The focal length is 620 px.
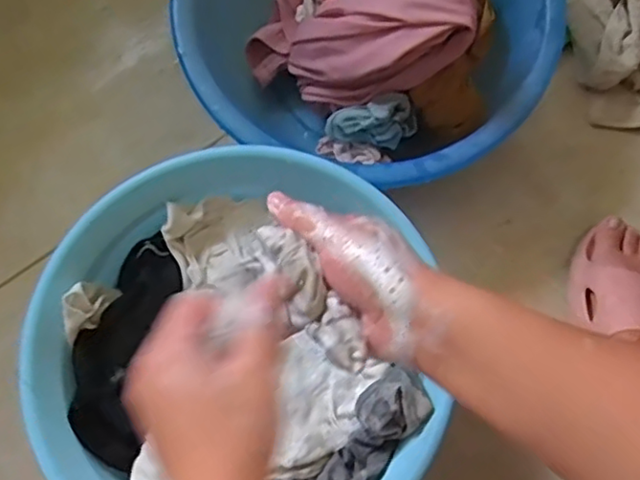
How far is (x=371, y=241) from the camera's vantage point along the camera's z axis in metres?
0.334

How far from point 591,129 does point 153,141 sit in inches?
19.56

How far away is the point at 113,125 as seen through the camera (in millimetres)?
732

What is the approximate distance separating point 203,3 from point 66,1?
0.251 metres

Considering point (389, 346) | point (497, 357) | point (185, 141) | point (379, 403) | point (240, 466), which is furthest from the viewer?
point (185, 141)

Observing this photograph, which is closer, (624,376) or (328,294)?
(624,376)

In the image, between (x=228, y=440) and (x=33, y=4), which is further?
(x=33, y=4)

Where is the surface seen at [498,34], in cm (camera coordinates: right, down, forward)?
(19.0, -21.8, 65.3)

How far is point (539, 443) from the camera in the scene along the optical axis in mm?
300

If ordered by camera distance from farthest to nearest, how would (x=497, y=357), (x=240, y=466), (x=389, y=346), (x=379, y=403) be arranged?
(x=379, y=403), (x=389, y=346), (x=497, y=357), (x=240, y=466)

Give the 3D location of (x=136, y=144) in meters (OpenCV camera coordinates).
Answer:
(-0.209, -0.109, 0.727)

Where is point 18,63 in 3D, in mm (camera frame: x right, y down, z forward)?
(-355, -209, 761)

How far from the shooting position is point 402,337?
0.327 meters

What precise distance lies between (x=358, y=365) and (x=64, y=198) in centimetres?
50.3

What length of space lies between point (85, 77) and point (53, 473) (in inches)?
17.82

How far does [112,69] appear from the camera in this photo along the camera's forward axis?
0.748m

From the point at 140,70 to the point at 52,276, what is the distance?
1.023 ft

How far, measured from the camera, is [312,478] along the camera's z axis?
1.679 ft

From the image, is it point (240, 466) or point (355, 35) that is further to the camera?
point (355, 35)

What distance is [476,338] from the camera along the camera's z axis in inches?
12.09

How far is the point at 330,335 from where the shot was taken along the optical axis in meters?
0.335

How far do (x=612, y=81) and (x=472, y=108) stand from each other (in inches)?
7.89

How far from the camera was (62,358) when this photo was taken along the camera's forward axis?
0.537 meters
